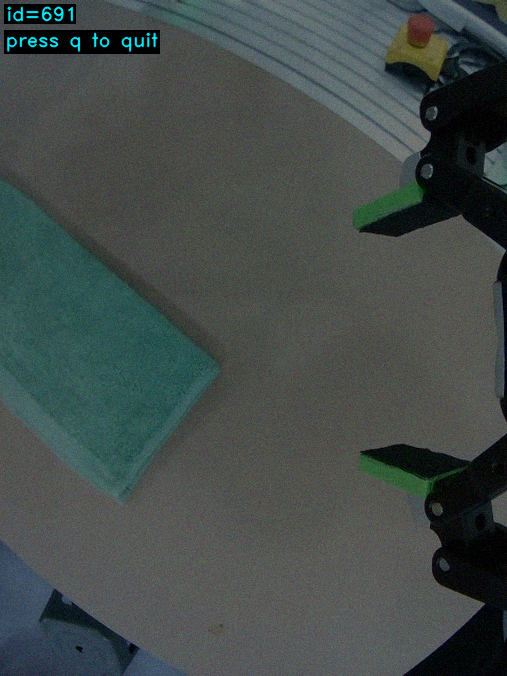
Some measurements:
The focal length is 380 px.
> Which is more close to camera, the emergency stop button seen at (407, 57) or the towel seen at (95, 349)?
The towel.
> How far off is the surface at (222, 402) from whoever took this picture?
13.0 inches.
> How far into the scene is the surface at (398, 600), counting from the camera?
13.0 inches.
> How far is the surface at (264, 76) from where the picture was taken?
12.7 inches.
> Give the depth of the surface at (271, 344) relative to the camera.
12.9 inches.
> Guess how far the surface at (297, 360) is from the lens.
12.9 inches.
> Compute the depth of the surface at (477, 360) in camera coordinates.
12.8 inches.
